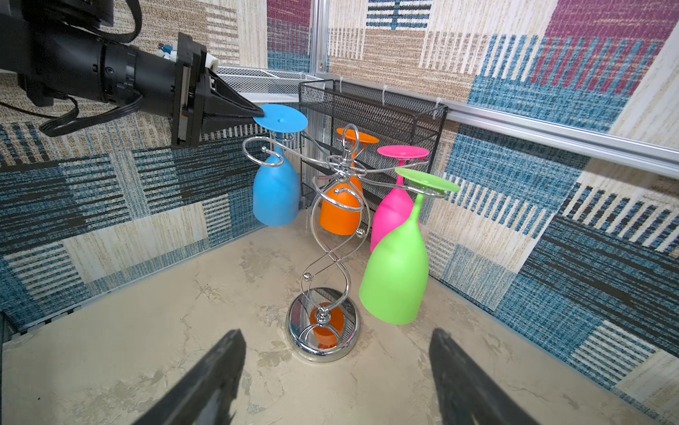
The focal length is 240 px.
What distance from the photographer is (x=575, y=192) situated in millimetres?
418

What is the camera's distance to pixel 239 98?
1.002ft

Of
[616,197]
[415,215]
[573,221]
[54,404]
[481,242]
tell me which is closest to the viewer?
[415,215]

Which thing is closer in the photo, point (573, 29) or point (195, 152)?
point (573, 29)

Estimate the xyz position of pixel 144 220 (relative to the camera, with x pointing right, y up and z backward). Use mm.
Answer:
(-437, -23, -545)

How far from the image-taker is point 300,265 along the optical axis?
61.1cm

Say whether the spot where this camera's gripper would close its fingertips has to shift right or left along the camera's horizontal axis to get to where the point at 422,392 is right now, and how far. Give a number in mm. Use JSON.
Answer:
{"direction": "right", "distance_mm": 147}

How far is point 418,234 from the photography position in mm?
292

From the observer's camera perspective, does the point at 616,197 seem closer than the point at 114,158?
Yes

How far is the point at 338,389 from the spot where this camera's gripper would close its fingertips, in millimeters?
374

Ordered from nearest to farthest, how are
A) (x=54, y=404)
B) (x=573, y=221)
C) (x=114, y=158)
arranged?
(x=54, y=404)
(x=573, y=221)
(x=114, y=158)

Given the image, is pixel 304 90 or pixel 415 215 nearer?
pixel 415 215

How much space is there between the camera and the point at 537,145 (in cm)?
43.2

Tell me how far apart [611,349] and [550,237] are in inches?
8.50

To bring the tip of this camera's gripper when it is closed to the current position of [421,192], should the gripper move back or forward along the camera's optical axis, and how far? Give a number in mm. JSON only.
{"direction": "forward", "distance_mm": 164}

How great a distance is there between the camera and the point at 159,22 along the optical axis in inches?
17.09

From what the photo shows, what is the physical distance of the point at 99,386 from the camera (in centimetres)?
36.0

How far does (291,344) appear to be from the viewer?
0.439m

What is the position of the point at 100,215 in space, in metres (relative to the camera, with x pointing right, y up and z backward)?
(-0.477, -0.010, -0.484)

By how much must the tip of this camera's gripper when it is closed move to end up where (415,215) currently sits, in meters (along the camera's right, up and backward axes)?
(0.097, 0.044, -0.194)

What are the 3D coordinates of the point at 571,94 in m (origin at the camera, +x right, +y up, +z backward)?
(0.377, 0.172, -0.381)

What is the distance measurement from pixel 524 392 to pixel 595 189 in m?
0.348

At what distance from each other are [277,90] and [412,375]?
65.5cm

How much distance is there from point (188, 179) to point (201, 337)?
0.339 metres

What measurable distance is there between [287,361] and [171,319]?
24.0 cm

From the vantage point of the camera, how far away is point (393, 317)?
29.2cm

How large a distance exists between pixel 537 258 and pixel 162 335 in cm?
73.5
